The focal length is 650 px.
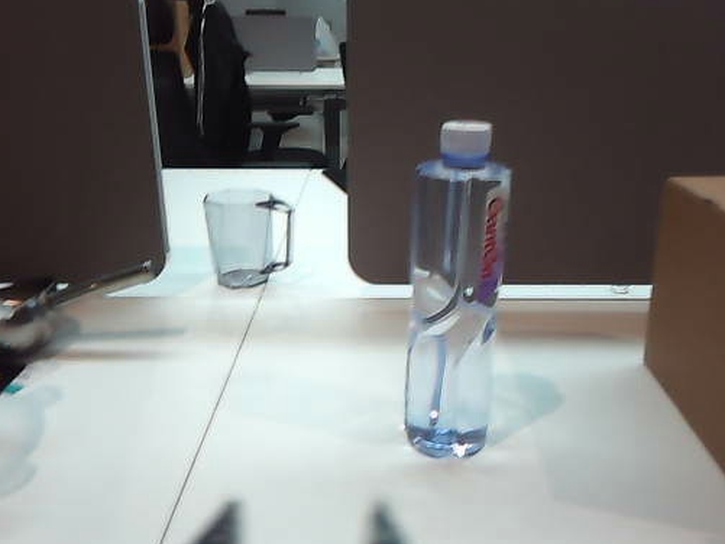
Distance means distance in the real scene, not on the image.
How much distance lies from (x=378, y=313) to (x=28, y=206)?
0.389 metres

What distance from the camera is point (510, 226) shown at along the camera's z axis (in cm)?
71.0

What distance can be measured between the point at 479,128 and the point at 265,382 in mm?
297

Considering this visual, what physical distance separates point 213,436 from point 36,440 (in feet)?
0.431

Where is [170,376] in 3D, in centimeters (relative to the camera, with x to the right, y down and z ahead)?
(-17.2, 9.4, 59.2)

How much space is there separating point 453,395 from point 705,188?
0.844 feet

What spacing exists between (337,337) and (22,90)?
1.311 feet

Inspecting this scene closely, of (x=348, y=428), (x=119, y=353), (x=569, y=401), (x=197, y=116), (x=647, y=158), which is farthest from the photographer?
(x=197, y=116)

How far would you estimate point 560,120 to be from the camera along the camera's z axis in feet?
2.185

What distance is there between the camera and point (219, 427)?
51.7cm

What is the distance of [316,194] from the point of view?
1.223m

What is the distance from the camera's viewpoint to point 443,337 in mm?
448

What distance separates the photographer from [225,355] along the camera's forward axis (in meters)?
0.628

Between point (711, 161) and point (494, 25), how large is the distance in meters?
0.269

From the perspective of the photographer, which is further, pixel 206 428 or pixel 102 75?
pixel 102 75

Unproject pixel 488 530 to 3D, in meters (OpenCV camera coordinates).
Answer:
(0.078, 0.160, 0.410)

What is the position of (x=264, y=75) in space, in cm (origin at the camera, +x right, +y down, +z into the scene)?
(-56.5, -112.7, 376.8)

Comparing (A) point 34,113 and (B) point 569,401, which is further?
(A) point 34,113

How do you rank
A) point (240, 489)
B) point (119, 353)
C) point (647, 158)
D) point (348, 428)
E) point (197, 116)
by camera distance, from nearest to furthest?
point (240, 489)
point (348, 428)
point (119, 353)
point (647, 158)
point (197, 116)

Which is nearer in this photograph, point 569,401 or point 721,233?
point 721,233

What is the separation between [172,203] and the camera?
115.9cm

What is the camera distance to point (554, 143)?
2.215ft

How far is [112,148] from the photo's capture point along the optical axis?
2.229 feet
